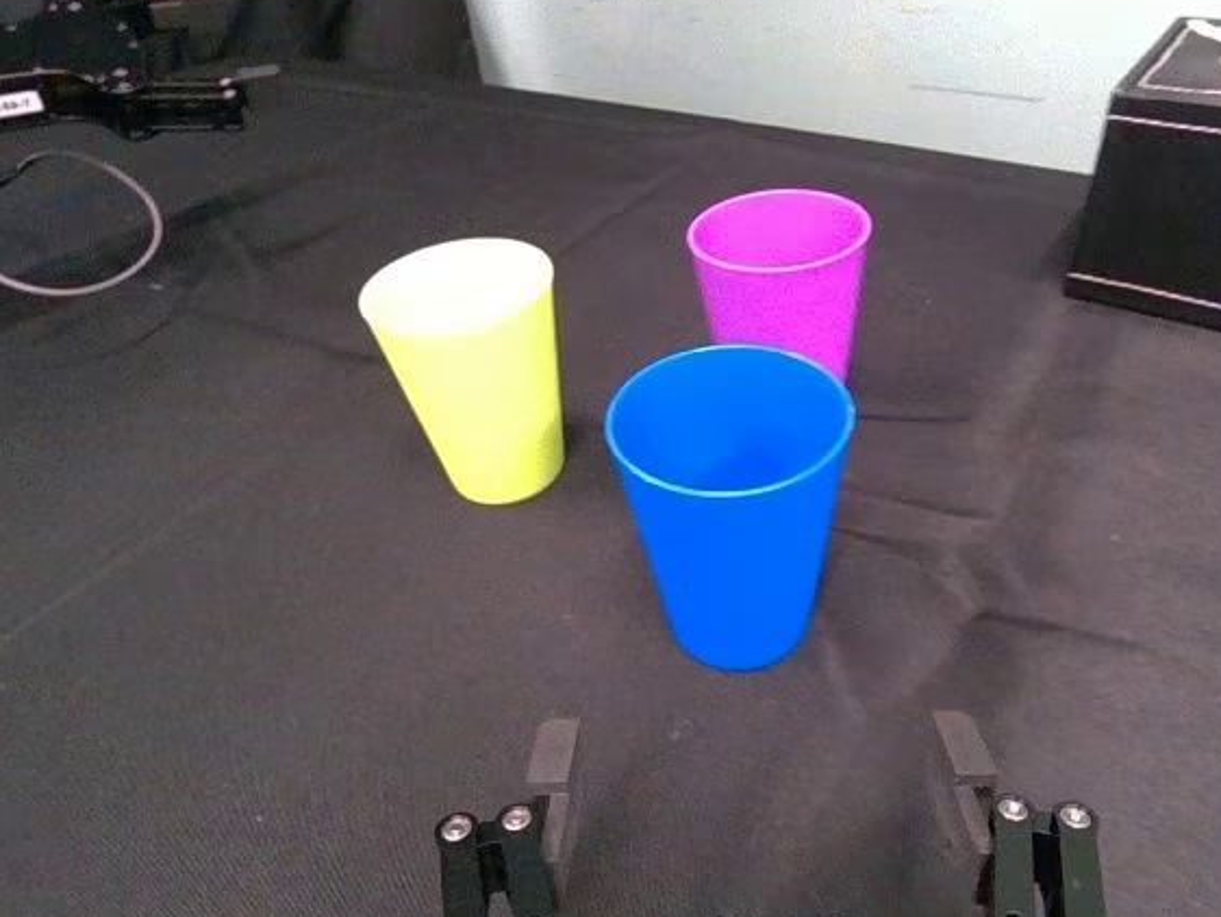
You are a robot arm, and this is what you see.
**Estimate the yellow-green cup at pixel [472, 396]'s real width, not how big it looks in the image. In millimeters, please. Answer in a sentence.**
The width of the yellow-green cup at pixel [472, 396] is 53 mm.

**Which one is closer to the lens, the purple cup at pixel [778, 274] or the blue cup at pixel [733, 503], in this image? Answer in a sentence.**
Between the blue cup at pixel [733, 503] and the purple cup at pixel [778, 274], the nearer to the camera turns out to be the blue cup.

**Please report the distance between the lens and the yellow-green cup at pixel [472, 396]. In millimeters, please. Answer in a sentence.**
The yellow-green cup at pixel [472, 396] lies at roughly 281 mm from the camera.

